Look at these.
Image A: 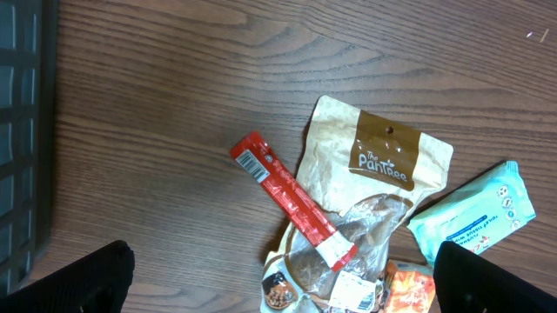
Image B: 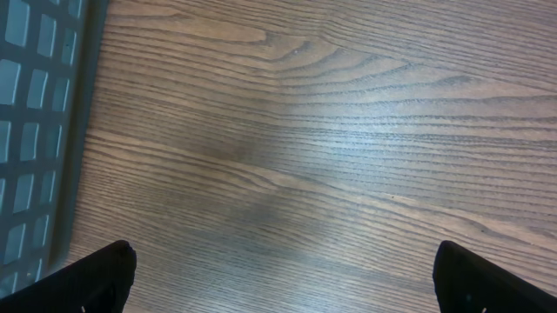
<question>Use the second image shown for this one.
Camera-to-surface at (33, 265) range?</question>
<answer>Relative to the camera, the surface at (33, 265) sits at a depth of 0.218m.</answer>
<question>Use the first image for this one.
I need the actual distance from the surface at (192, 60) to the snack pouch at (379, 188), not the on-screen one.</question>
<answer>The distance separating the surface at (192, 60) and the snack pouch at (379, 188) is roughly 0.208m.</answer>
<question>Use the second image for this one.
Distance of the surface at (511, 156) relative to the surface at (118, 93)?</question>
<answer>The vector from the surface at (118, 93) to the surface at (511, 156) has a length of 0.363m.</answer>
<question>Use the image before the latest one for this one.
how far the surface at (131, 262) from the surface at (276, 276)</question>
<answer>The Euclidean distance from the surface at (131, 262) to the surface at (276, 276) measures 0.215m.</answer>
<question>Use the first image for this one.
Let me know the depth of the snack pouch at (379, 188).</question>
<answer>The snack pouch at (379, 188) has a depth from the camera of 0.268m.</answer>
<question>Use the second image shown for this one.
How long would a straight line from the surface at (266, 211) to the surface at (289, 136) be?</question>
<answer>Between the surface at (266, 211) and the surface at (289, 136), the distance is 0.072m.</answer>
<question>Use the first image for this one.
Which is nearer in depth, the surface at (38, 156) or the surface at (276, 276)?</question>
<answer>Depth-wise, of the surface at (38, 156) and the surface at (276, 276), the nearer is the surface at (38, 156).</answer>
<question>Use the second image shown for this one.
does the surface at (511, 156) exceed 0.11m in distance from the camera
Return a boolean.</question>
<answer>True</answer>
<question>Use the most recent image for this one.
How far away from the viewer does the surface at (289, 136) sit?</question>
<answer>The distance from the camera to the surface at (289, 136) is 0.258m.</answer>
